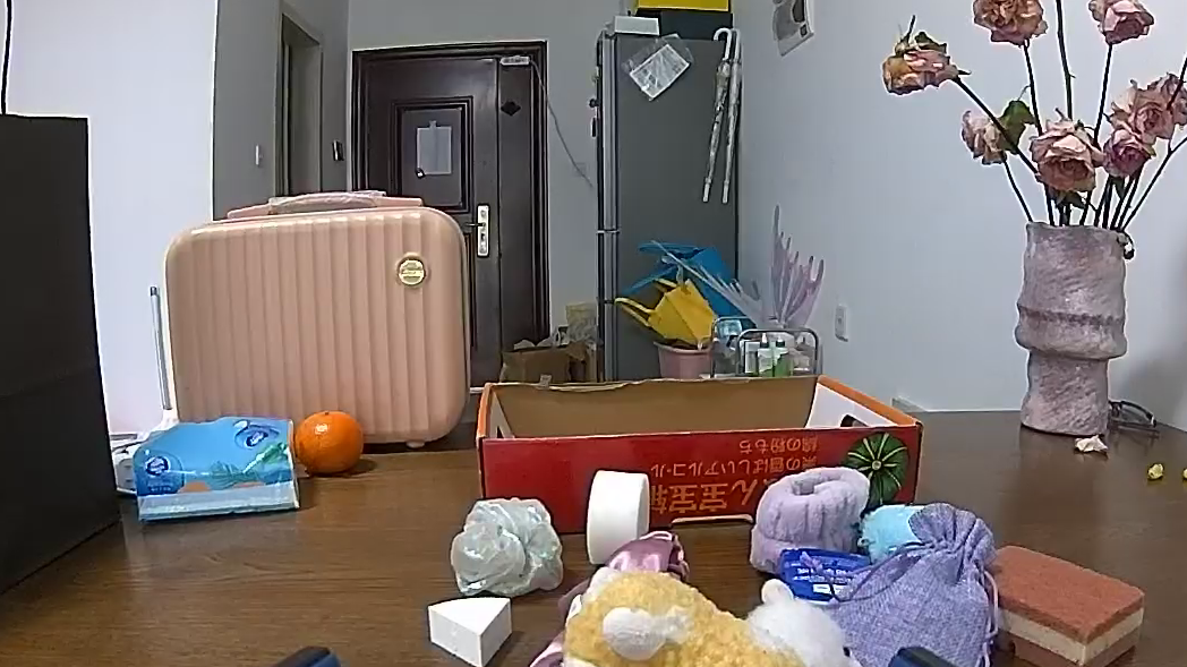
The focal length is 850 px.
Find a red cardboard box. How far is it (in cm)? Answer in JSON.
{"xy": [712, 443], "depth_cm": 57.9}
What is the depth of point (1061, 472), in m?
0.724
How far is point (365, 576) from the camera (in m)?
0.510
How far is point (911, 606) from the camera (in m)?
0.372
